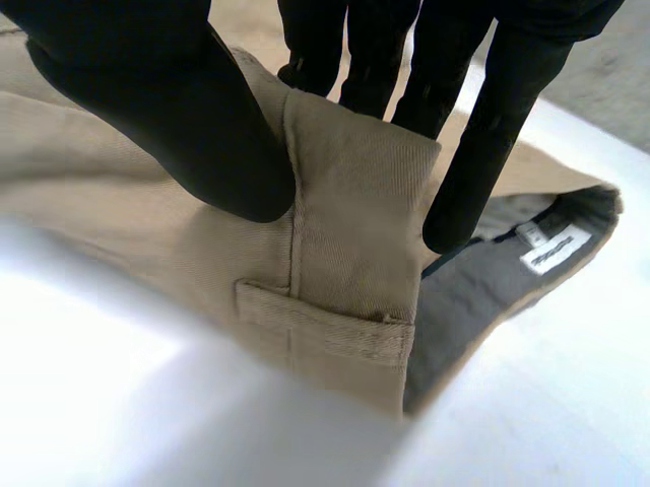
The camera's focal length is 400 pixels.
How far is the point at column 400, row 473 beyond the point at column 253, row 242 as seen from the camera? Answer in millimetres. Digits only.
25
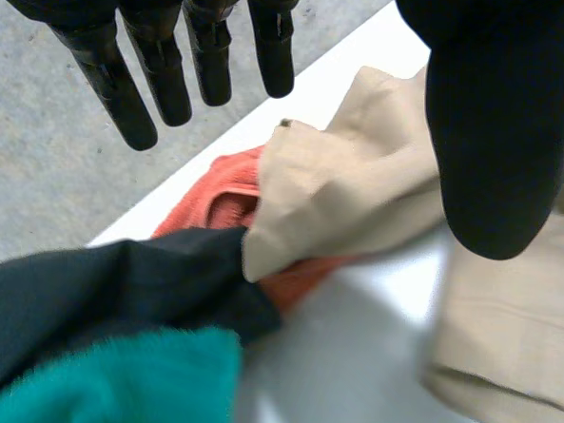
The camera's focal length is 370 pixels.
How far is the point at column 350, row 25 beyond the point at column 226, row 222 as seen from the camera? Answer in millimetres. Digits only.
398
